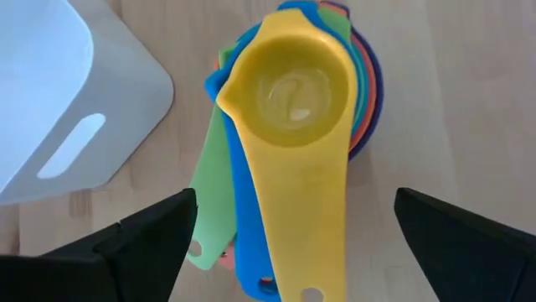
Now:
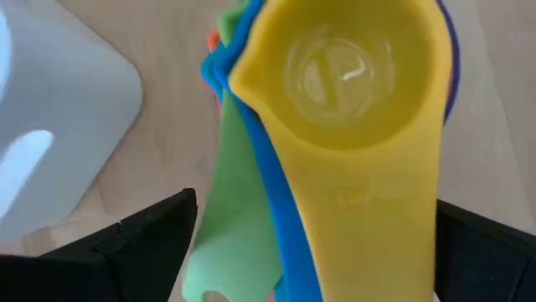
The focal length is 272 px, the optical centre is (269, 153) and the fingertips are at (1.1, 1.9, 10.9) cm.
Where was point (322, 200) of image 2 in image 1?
[267, 182]
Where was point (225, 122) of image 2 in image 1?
[212, 125]
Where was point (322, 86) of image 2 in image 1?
[284, 103]
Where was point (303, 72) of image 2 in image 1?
[272, 93]
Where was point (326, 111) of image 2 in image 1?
[285, 119]
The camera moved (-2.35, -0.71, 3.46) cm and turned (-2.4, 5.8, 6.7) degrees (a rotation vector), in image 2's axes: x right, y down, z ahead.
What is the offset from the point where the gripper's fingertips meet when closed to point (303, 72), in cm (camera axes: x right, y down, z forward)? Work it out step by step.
Match in image 1: (272, 93)
Lens distortion: small
Corrected for the turn = (272, 93) rotated by (2.4, -5.8, -6.7) degrees = (237, 82)
Disparity in x = 237 - 303 = -66 px
Pixels from centre = 237 - 269 = -32 px
Depth = (focal length * move right - pixels from centre * move ahead) / disparity = (272 * (-2.35) - (-32) * 3.46) / (-66) = (-639.2 - (-110.72)) / (-66) = -528.48 / (-66) = 8.0 cm
Right of the camera = (x - centre x) * depth / focal length = (303 - 269) * 8.0 / 272 = 1.0 cm
Down from the camera = (y - centre y) * depth / focal length = (72 - 153) * 8.0 / 272 = -2.4 cm
Offset = (right, down, depth) - fingertips = (1.0, -2.4, 8.0) - (1.1, 1.9, 10.9) = (-0.1, -4.3, -2.9) cm
Between the fingers? no
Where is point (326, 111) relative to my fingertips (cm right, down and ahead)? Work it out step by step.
Match in image 1: (285, 119)
Lens distortion: small
Corrected for the turn = (285, 119) rotated by (2.4, -5.8, -6.7) degrees = (253, 107)
Disparity in x = 253 - 326 = -73 px
Pixels from centre = 253 - 269 = -16 px
Depth = (focal length * move right - pixels from centre * move ahead) / disparity = (272 * (-2.35) - (-16) * 3.46) / (-73) = (-639.2 - (-55.36)) / (-73) = -583.84 / (-73) = 8.0 cm
Right of the camera = (x - centre x) * depth / focal length = (326 - 269) * 8.0 / 272 = 1.7 cm
Down from the camera = (y - centre y) * depth / focal length = (111 - 153) * 8.0 / 272 = -1.2 cm
Offset = (right, down, depth) - fingertips = (1.7, -1.2, 8.0) - (1.1, 1.9, 10.9) = (0.6, -3.1, -2.9) cm
Between the fingers? no
